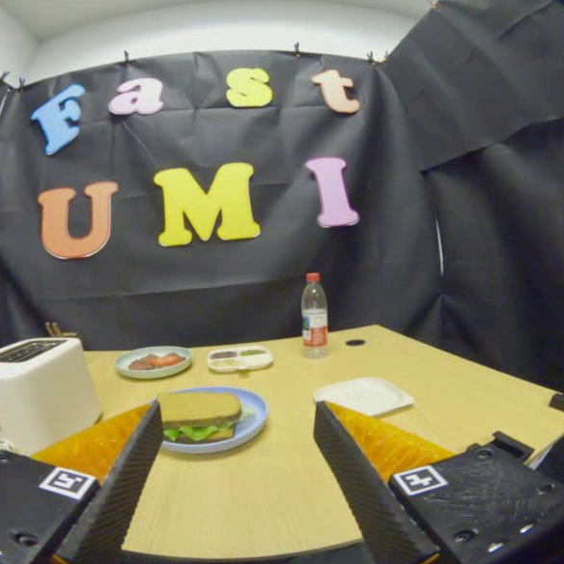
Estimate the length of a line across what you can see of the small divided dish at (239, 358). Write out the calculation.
Physical size ≈ 16.4 cm
Opposite edges: (206, 362), (273, 356)
Size in pixels = √((273 - 206)² + (362 - 356)²) = 67 px
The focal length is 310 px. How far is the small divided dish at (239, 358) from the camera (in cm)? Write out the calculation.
Depth = focal length · physical size / size in pixels = 310 · 16.4 / 67 = 75.9 cm
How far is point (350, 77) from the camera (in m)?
1.110
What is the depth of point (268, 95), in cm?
109.5
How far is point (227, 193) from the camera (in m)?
1.085
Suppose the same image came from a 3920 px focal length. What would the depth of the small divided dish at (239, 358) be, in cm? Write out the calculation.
Depth = focal length · physical size / size in pixels = 3920 · 16.4 / 67 = 959.5 cm
